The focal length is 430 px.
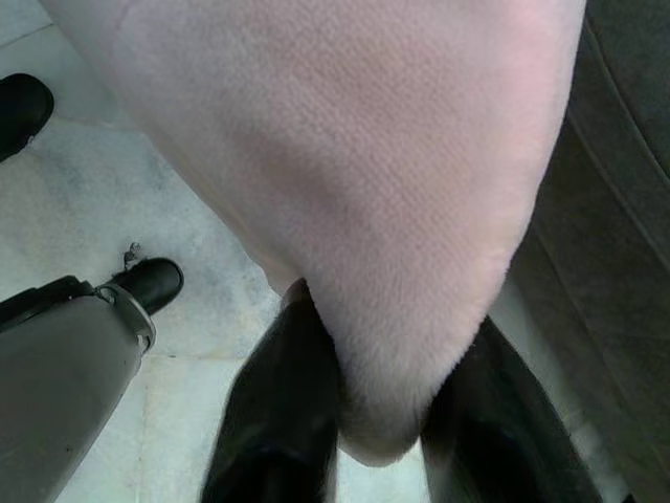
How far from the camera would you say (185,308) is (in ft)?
1.979

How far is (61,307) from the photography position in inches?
9.98

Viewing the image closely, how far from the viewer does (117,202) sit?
571 millimetres

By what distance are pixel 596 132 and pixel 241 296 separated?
0.479 meters

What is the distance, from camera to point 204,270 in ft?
1.980

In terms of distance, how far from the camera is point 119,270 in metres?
0.578

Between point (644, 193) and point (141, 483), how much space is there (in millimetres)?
721

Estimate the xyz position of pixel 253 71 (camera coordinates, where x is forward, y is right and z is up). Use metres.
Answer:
(0.059, -0.011, 0.024)

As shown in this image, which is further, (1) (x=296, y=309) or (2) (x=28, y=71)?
(2) (x=28, y=71)

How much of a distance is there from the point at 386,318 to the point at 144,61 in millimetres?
54

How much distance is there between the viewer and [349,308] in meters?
0.063

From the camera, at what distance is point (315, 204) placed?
0.062 m

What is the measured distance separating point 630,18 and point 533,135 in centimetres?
33.3

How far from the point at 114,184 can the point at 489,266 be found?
603 millimetres

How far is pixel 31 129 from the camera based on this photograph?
54.7 centimetres

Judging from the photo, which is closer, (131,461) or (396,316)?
(396,316)

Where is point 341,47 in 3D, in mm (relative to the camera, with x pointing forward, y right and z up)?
(57, 1, 26)

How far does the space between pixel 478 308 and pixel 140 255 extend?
59.2cm

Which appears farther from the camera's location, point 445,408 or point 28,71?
point 28,71

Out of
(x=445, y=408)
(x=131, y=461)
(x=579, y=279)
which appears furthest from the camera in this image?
(x=131, y=461)

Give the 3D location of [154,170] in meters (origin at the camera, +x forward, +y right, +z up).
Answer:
(0.575, -0.243, 0.095)

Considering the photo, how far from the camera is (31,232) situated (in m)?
0.556

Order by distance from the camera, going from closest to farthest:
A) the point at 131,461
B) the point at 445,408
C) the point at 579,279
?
1. the point at 445,408
2. the point at 579,279
3. the point at 131,461
